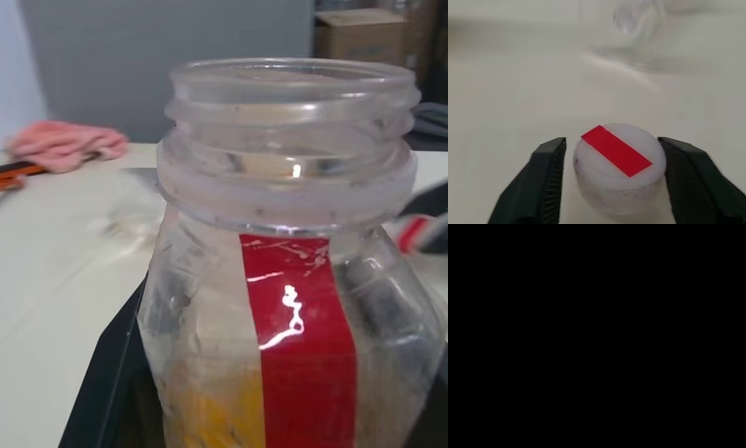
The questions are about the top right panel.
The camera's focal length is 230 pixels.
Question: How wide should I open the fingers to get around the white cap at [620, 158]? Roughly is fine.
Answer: 34 millimetres.

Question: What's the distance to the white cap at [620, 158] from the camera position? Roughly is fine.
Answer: 86 millimetres.

